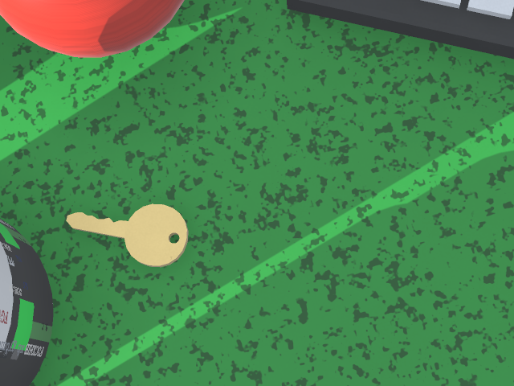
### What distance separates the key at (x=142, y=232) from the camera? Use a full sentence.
Looking through the camera, the key at (x=142, y=232) is about 32.1 cm away.

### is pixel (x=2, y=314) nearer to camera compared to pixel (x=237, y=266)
Yes.

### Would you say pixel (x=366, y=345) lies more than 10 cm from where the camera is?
Yes.

